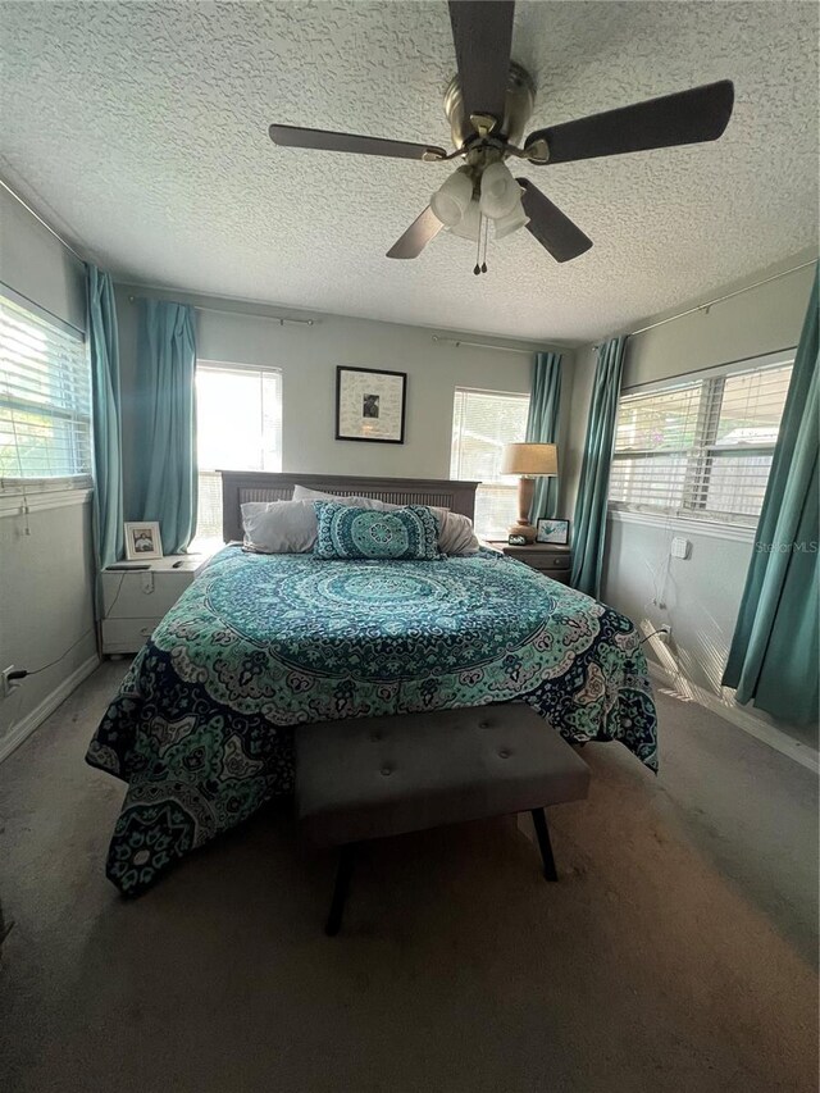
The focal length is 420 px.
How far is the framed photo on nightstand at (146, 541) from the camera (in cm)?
294.1
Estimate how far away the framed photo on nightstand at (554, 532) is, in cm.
369.1
